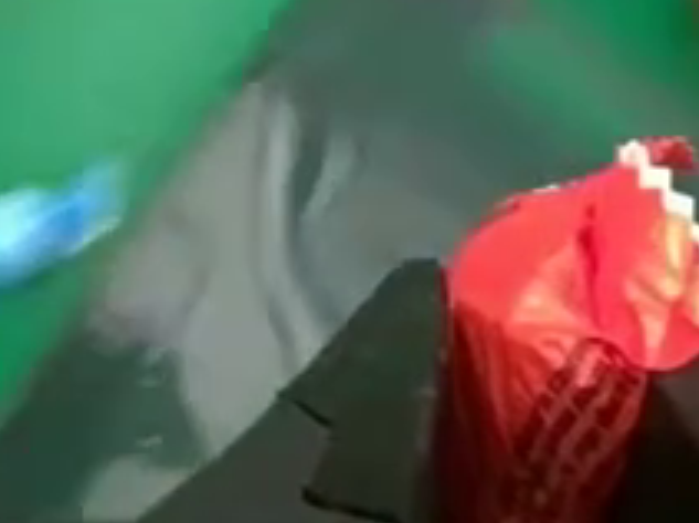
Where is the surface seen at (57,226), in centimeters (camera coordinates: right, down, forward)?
(-6.9, -0.9, 26.3)

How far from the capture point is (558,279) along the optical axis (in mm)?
87

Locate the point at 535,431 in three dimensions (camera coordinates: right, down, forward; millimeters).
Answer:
(15, 13, 87)

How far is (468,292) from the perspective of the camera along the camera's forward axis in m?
0.092

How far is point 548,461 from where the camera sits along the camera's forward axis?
8.8cm

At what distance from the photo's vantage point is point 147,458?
270 millimetres

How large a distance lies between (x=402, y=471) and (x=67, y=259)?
0.708 ft

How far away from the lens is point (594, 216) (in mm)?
90

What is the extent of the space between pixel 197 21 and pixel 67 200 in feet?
0.196

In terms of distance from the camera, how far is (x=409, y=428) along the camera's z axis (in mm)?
73

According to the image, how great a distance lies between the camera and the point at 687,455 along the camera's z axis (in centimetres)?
7.5

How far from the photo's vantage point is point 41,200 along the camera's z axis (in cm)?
26.6

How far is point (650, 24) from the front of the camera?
1.092ft

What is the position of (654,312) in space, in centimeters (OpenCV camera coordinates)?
(2.4, 0.4, 8.4)
